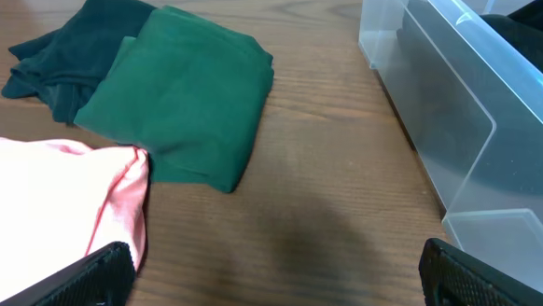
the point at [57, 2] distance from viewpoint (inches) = 19.6
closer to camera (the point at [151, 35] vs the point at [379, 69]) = point at [151, 35]
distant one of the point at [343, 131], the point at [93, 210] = point at [343, 131]
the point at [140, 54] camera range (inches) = 9.6
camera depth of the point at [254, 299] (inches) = 7.9
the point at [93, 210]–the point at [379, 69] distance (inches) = 12.4
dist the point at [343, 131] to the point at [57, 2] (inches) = 20.8
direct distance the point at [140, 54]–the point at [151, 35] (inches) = 1.0
